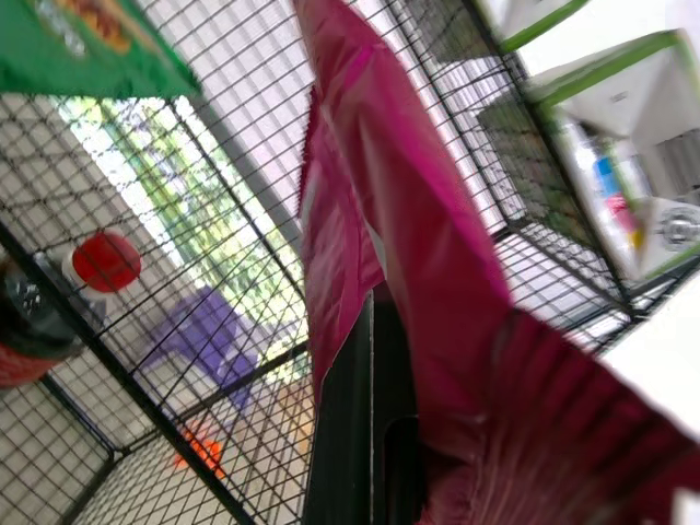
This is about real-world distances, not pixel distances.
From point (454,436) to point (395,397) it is 1.1 cm.
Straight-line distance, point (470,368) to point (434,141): 4.7 cm.
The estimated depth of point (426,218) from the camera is 7.3 cm.
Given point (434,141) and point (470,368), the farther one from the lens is point (434,141).
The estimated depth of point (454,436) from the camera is 6.5 cm.
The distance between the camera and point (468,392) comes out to 6.4 cm.
